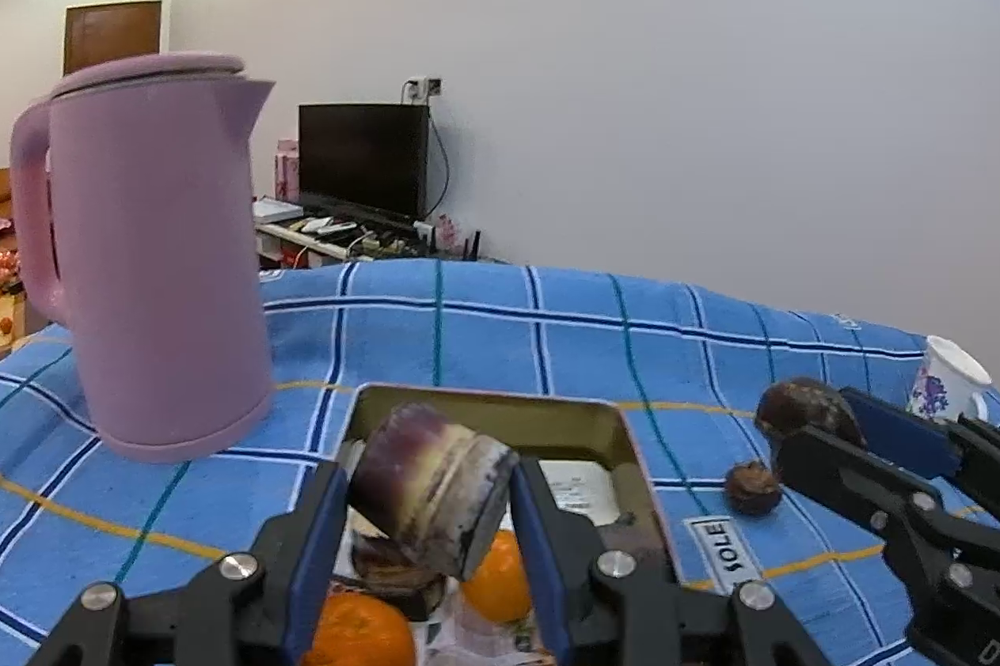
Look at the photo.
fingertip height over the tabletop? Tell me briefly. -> To bring its tips level with the tabletop, the hand must descend 9.5 cm.
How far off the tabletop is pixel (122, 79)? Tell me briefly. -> Measured up from the tabletop, pixel (122, 79) is at 21.3 cm.
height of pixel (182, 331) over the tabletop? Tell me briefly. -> Measured up from the tabletop, pixel (182, 331) is at 7.8 cm.
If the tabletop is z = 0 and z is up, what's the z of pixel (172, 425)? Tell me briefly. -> Pixel (172, 425) is 2.2 cm above the tabletop.
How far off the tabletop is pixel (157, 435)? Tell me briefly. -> Measured up from the tabletop, pixel (157, 435) is at 1.7 cm.
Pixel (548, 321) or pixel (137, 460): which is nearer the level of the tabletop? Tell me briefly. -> Of pixel (548, 321) and pixel (137, 460), pixel (137, 460) is lower.
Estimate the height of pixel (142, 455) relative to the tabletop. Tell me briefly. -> Relative to the tabletop, the height of pixel (142, 455) is 0.0 cm.
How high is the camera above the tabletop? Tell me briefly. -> The camera is 18.7 cm above the tabletop.
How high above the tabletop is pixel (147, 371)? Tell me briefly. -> Measured up from the tabletop, pixel (147, 371) is at 5.8 cm.
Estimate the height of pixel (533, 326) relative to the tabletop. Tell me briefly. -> Measured up from the tabletop, pixel (533, 326) is at 3.5 cm.
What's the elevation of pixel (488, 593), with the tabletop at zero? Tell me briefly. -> Pixel (488, 593) is 2.1 cm above the tabletop.
